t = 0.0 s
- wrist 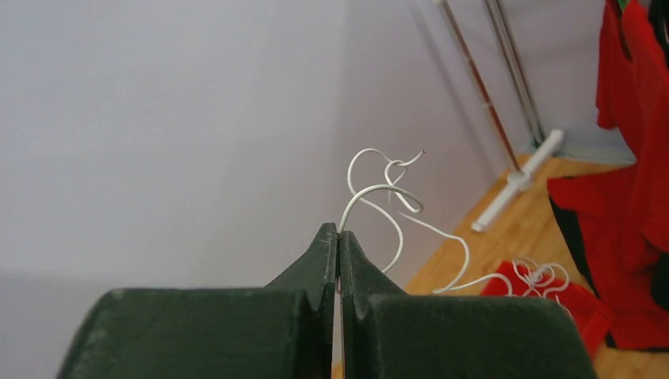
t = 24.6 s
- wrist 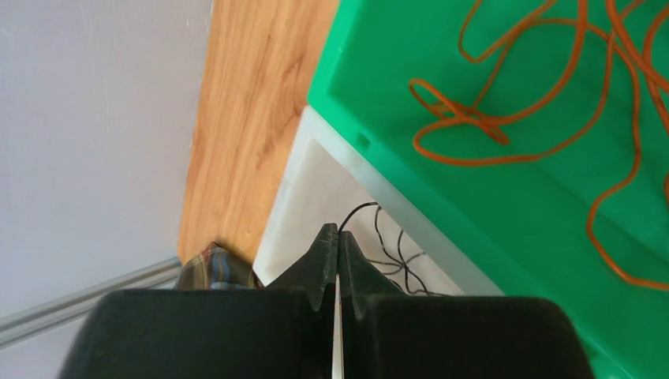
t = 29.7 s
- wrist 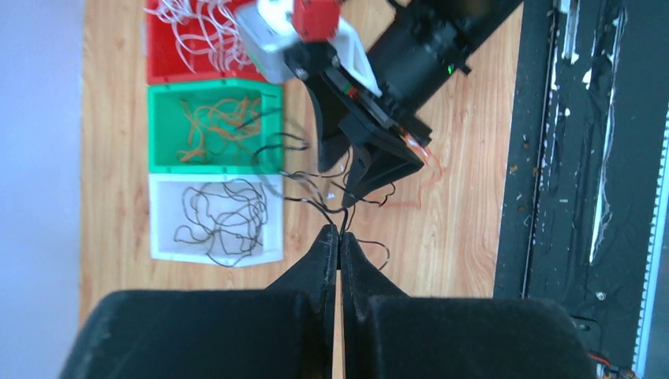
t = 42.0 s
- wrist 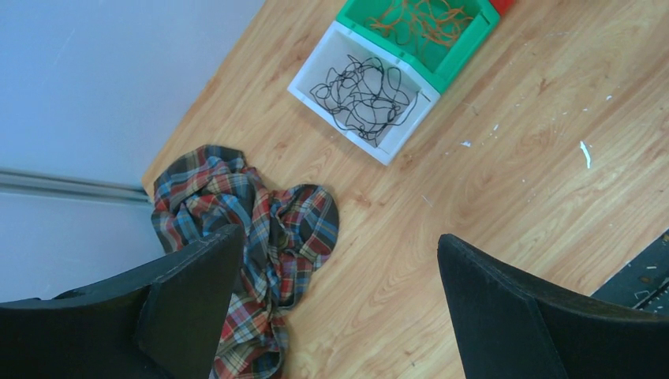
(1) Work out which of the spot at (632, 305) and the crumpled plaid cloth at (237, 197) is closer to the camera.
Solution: The spot at (632, 305).
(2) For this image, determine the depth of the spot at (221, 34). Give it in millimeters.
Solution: 641 millimetres.
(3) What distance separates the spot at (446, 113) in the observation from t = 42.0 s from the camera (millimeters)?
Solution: 480 millimetres.
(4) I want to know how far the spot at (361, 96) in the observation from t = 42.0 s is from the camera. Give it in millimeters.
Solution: 534 millimetres.
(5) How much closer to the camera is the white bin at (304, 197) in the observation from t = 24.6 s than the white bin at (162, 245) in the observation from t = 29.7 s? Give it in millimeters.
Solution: 309 millimetres.
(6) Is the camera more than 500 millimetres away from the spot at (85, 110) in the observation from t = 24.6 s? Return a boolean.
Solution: False
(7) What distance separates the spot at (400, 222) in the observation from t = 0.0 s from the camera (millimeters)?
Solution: 804 millimetres.
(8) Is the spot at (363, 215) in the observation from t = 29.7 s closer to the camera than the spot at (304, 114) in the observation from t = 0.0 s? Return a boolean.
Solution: True
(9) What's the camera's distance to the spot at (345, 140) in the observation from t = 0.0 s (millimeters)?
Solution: 691 millimetres.
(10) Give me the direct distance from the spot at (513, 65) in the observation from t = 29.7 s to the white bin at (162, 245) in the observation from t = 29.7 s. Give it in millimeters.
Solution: 525 millimetres.
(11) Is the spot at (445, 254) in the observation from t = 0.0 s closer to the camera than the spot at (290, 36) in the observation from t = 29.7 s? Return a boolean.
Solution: False
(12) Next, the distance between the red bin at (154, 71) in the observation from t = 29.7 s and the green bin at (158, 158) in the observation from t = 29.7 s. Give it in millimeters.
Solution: 119 millimetres.
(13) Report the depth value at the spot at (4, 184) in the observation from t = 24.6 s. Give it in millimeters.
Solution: 329 millimetres.
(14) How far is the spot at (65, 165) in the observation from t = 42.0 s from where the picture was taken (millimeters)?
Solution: 611 millimetres.
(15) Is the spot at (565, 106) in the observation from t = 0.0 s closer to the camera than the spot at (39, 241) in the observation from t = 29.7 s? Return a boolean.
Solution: False
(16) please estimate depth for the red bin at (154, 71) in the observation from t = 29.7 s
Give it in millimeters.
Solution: 466 millimetres.
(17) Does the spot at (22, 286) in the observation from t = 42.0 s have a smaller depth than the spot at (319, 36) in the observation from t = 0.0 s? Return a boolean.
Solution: True
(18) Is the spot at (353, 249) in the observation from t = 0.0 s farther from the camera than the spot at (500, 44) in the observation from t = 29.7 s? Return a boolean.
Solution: False
